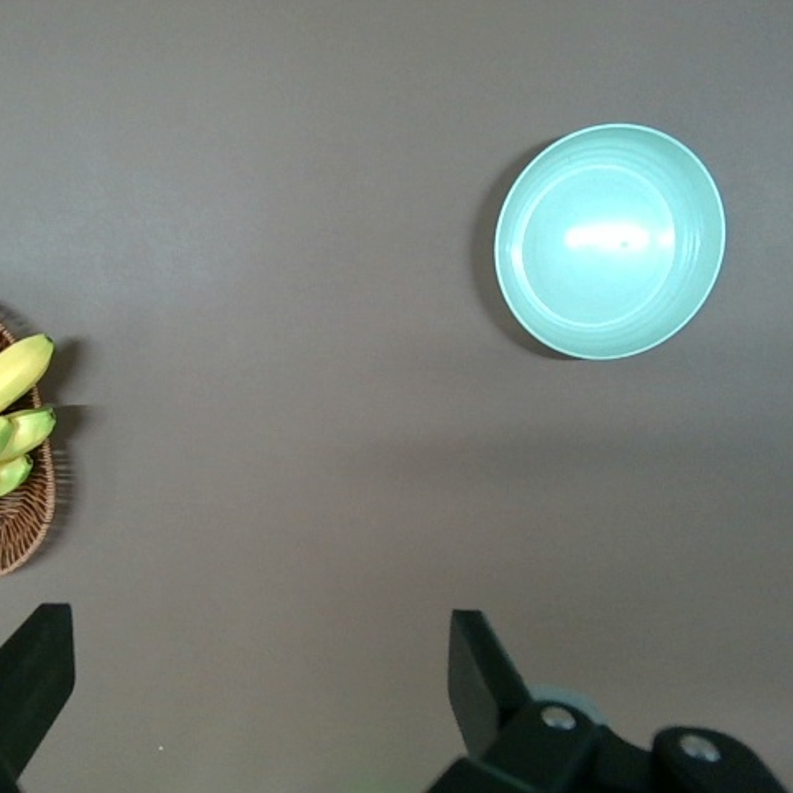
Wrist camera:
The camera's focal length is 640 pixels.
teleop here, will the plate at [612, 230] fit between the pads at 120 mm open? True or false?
false

